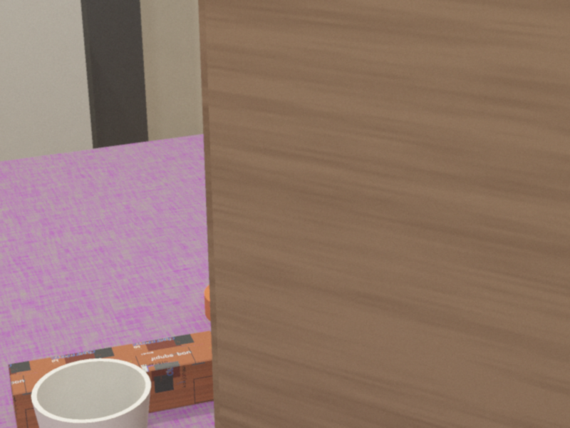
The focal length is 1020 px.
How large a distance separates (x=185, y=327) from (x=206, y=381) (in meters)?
0.120

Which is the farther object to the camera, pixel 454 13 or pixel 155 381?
pixel 155 381

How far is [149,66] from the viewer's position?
12.756 ft

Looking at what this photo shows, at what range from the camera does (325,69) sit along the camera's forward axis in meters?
0.494

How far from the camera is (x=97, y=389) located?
2.153 ft

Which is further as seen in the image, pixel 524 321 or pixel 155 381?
pixel 155 381

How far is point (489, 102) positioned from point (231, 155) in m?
0.147

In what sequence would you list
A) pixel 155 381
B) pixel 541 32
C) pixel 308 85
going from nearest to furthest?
pixel 541 32, pixel 308 85, pixel 155 381

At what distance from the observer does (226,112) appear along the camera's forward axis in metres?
0.532

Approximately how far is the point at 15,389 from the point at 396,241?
0.333 meters

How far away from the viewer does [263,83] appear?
20.26 inches

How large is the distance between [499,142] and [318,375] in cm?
17.5

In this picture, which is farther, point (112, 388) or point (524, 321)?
point (112, 388)

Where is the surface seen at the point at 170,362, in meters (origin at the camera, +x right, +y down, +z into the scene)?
(-0.083, 0.107, 0.739)

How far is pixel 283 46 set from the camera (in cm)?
50.1

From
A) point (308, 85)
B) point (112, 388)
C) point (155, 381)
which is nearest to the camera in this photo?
point (308, 85)

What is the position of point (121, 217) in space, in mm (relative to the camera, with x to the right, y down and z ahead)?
(-173, 4, 1081)

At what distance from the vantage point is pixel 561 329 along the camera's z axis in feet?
1.572

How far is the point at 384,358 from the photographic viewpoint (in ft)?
1.758

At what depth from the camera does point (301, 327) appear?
556mm

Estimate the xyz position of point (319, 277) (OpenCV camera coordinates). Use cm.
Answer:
(1.8, 3.4, 53.9)
